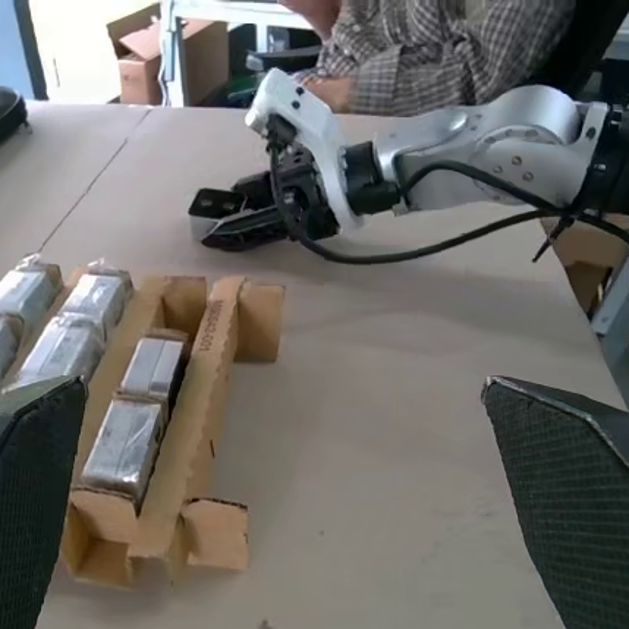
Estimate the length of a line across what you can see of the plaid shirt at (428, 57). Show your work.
Real size ≈ 33.6 cm
Opposite edges: (320, 57), (546, 57)
Size in the image = 546 - 320 = 226 px
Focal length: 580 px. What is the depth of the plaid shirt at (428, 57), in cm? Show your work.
Depth = focal length · real size / size in the image = 580 · 33.6 / 226 = 86.2 cm
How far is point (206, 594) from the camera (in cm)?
23.4
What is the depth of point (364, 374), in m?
0.33
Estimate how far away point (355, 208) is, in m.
0.37
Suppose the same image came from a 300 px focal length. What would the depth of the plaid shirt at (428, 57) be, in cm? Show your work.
Depth = focal length · real size / size in the image = 300 · 33.6 / 226 = 44.6 cm
